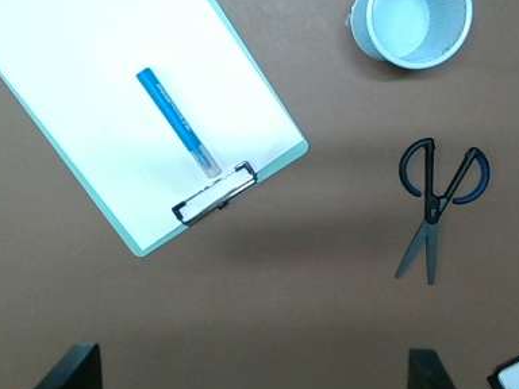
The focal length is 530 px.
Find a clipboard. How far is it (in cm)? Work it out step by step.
Pixel: (108, 0)
Opposite edges: (44, 133), (224, 13)
Size in pixels = √((224 − 44)² + (133 − 13)²) = 216 px
Actual size ≈ 22.1 cm
Depth = focal length × actual size / size in pixels = 530 × 22.1 / 216 = 54.2 cm
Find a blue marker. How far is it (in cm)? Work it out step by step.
Pixel: (147, 80)
Opposite edges: (142, 70), (215, 175)
Size in pixels = √((215 − 142)² + (175 − 70)²) = 128 px
Actual size ≈ 12.8 cm
Depth = focal length × actual size / size in pixels = 530 × 12.8 / 128 = 53.0 cm
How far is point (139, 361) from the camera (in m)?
0.591
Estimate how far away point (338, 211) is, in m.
0.566
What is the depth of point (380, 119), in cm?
54.8
